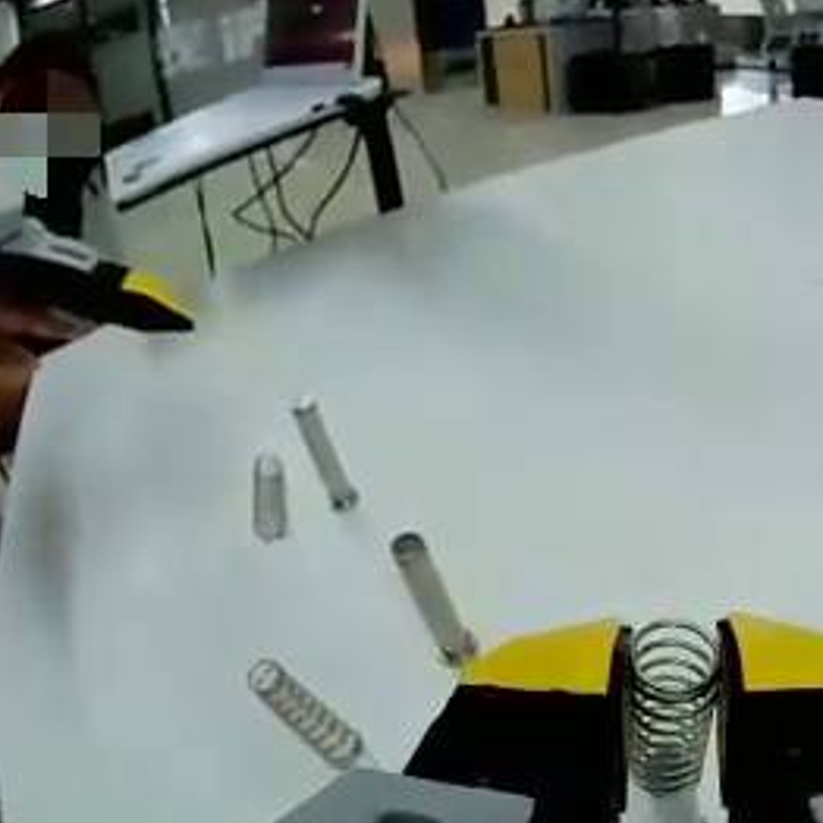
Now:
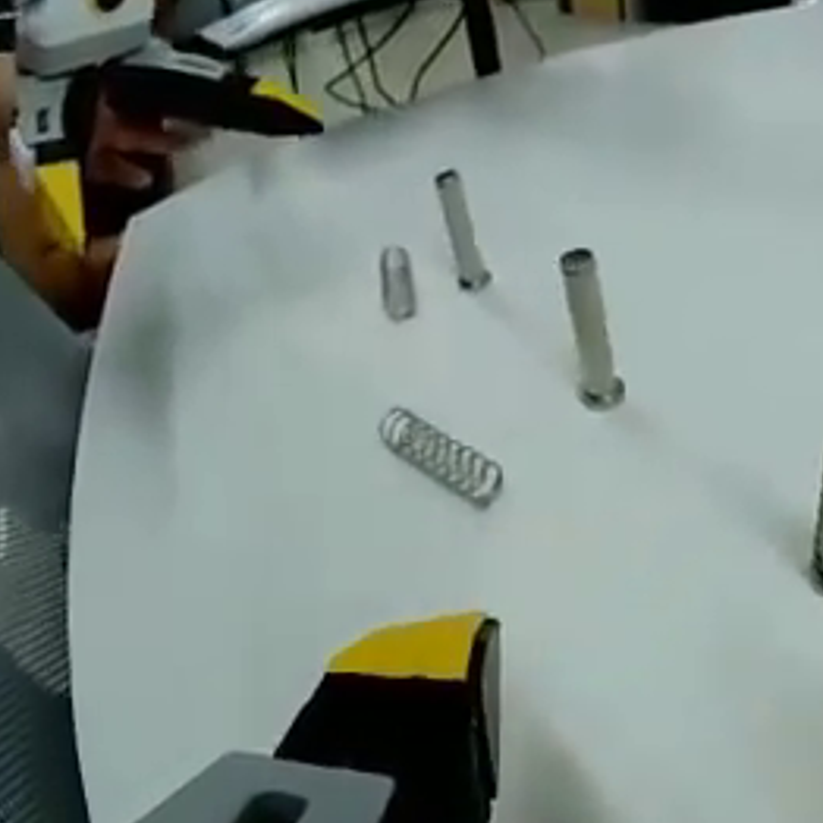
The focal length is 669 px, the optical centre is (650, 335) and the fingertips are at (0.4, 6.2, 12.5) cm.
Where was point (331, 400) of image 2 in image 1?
[209, 628]
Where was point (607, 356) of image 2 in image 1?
[454, 624]
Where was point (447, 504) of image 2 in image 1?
[311, 756]
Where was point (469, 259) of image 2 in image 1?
[336, 481]
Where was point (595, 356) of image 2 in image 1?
[441, 626]
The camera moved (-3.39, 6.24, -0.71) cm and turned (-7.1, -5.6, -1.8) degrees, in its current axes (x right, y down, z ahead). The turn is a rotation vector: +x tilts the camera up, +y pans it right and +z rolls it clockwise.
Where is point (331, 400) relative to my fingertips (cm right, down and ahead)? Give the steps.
Same point in image 1: (209, 628)
Lens distortion: too large to triangulate
Depth by eye ≈ 25.5 cm
Right of the camera ≈ -13.3 cm
Down from the camera ≈ 2.7 cm
From the fingertips = (right, down, depth) − fingertips = (-13.3, 2.7, 25.5) − (0.4, 6.2, 12.5) = (-13.7, -3.5, 13.0) cm
Between the fingers? no
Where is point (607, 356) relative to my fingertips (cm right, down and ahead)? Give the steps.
Same point in image 1: (454, 624)
Lens distortion: too large to triangulate
Depth by eye ≈ 23.0 cm
Right of the camera = (x − centre x) × depth / focal length = (607 − 650) × 23.0 / 669 = -1.5 cm
Down from the camera = (y − centre y) × depth / focal length = (356 − 335) × 23.0 / 669 = 0.7 cm
From the fingertips = (right, down, depth) − fingertips = (-1.5, 0.7, 23.0) − (0.4, 6.2, 12.5) = (-1.9, -5.5, 10.5) cm
Between the fingers? no
